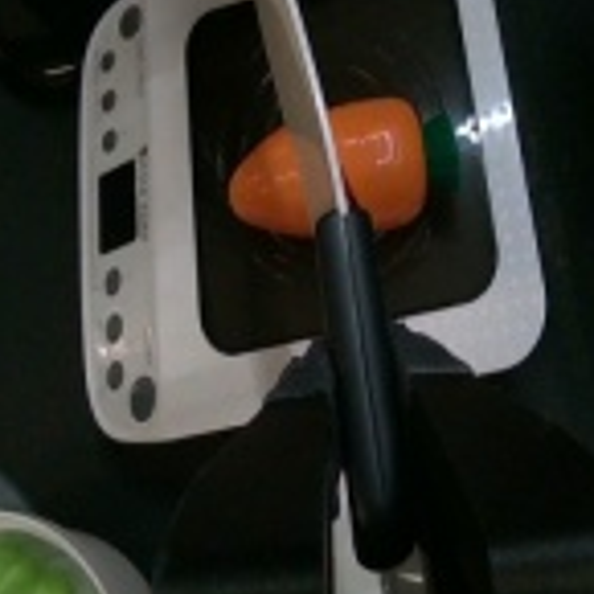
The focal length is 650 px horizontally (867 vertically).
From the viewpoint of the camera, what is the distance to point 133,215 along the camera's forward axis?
281mm

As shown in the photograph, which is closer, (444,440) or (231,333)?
(444,440)

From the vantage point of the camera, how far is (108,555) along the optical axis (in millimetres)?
253

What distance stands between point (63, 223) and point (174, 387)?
109 millimetres

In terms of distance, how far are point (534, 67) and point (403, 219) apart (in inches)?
4.21

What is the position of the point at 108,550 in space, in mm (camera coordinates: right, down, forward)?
(-74, 75, 260)

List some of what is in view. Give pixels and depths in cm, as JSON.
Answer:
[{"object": "carrot", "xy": [387, 157], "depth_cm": 22.7}, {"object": "white scale", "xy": [133, 243], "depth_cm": 27.8}]

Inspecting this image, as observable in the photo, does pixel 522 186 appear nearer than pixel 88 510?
Yes

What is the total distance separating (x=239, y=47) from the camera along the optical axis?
0.289 metres

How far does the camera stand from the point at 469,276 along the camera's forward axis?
0.797ft

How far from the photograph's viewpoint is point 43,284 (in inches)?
12.54

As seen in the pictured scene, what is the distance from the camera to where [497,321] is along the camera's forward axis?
234mm

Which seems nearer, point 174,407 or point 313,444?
point 313,444

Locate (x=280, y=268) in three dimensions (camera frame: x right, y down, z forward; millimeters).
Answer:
(-6, -9, 260)

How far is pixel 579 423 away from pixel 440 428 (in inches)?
7.11

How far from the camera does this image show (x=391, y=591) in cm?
24.9

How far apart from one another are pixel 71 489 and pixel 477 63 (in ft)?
0.728

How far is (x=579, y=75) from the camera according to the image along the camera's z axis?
28.5 cm
